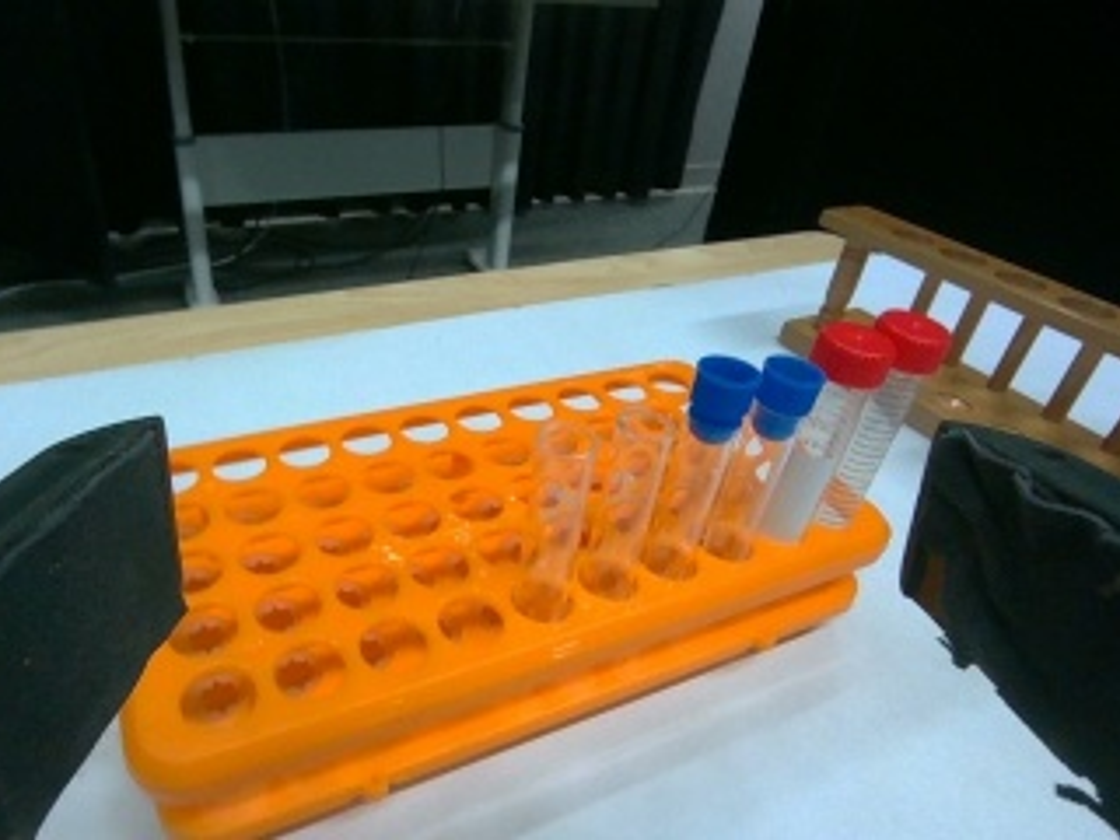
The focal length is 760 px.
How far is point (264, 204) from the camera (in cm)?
214.8
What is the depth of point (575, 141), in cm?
244.1
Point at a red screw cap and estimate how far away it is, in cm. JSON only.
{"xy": [852, 355], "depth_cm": 20.6}
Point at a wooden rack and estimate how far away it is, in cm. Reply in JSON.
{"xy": [971, 393], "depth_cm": 40.7}
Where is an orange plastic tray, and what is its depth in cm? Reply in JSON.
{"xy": [351, 670], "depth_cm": 19.4}
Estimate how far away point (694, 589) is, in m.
0.226
